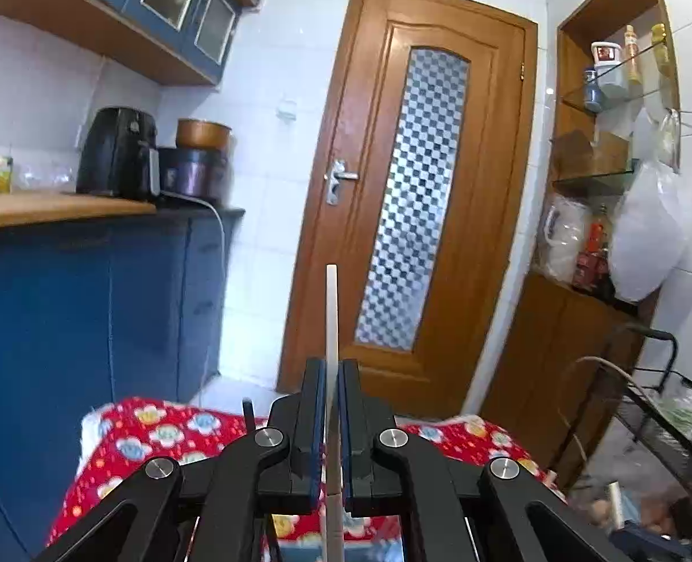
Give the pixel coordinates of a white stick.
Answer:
(333, 342)

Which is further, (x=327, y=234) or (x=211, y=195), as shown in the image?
(x=327, y=234)

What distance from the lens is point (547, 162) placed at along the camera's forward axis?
1.211 m

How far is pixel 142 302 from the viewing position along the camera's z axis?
85.0cm

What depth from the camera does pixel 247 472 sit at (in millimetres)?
67

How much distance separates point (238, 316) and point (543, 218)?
4.326ft

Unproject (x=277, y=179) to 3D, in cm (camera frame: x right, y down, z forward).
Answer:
(-27.9, -41.3, 139.0)

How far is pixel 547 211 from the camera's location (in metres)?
1.141

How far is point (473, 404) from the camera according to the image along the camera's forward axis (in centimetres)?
147.4

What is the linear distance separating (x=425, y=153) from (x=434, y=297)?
22.91 inches

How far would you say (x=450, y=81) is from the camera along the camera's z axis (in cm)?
125.2

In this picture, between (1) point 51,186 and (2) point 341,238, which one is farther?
(2) point 341,238

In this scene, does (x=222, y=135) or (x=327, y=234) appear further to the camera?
(x=327, y=234)

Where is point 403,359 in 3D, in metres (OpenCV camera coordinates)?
(0.245, 0.338, 1.484)

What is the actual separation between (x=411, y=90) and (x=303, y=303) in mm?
988

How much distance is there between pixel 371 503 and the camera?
69 millimetres

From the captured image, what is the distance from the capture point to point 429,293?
1425 mm

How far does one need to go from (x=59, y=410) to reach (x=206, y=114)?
51.06 inches
